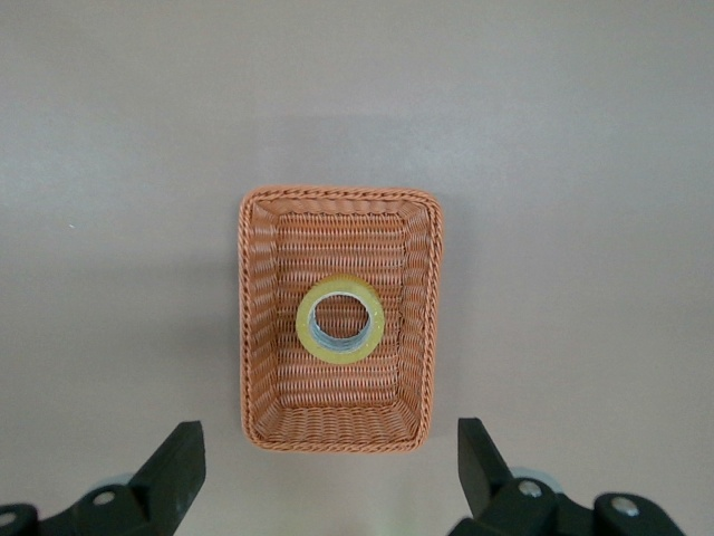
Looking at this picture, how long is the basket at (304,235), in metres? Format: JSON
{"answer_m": 0.338}
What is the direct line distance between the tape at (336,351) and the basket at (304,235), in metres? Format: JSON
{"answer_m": 0.156}
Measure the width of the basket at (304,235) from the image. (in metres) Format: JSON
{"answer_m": 0.239}
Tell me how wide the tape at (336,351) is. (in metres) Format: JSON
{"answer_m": 0.109}
